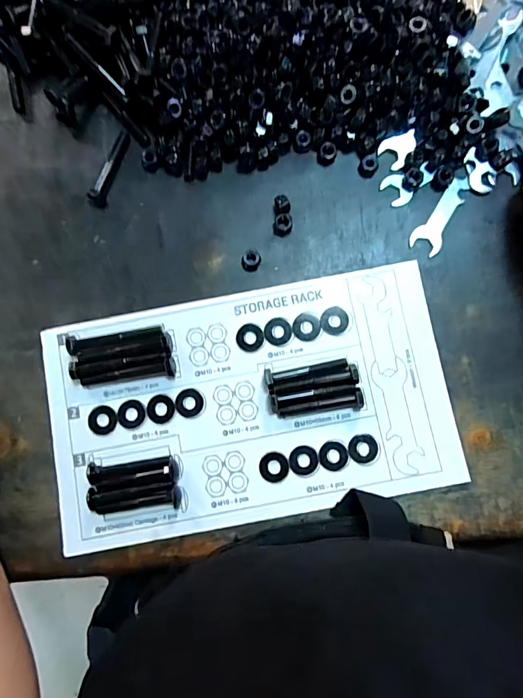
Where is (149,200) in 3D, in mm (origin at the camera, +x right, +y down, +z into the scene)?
(-105, -138, 393)

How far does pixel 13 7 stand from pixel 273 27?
232 mm

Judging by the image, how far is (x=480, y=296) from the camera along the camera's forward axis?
37.4 centimetres

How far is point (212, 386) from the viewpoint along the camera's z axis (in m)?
0.363

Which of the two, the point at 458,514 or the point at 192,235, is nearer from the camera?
the point at 458,514

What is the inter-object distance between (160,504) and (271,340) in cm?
16.5

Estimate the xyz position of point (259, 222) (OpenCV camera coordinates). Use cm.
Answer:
(-0.1, -11.5, 38.5)

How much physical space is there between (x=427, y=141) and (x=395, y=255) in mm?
105

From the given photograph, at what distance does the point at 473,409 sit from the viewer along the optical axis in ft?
1.181

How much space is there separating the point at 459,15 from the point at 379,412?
35.7 centimetres

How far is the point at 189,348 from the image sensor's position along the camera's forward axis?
1.208ft

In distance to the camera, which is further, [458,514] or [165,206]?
[165,206]

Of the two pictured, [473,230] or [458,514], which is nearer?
[458,514]

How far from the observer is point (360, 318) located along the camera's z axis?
0.368 meters

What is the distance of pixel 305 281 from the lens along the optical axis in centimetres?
37.4

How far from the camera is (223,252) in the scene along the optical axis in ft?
1.256

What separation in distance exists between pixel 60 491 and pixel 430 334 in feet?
1.121

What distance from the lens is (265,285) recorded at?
0.377 metres

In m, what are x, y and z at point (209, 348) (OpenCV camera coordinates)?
(-0.046, -0.001, 0.368)

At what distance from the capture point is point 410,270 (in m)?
0.369

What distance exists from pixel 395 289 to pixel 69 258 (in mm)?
297
